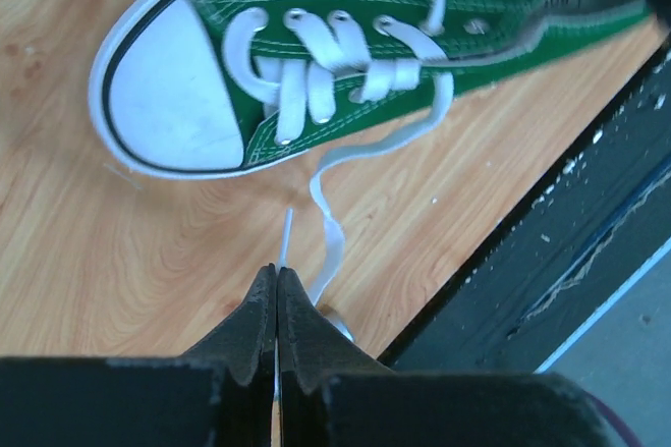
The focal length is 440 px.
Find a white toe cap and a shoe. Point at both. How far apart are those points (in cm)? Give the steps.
White toe cap: pixel (170, 103), depth ≈ 18.2 cm
Shoe: pixel (254, 66), depth ≈ 17.3 cm
Gap across the image ≈ 3.7 cm
Depth gap = 18.2 - 17.3 = 0.9 cm
Total distance = √(gap across the image² + depth gap²) = √(3.7² + 0.9²) = 3.8 cm
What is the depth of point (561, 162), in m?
0.28
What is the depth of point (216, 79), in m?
0.18
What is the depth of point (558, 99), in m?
0.26
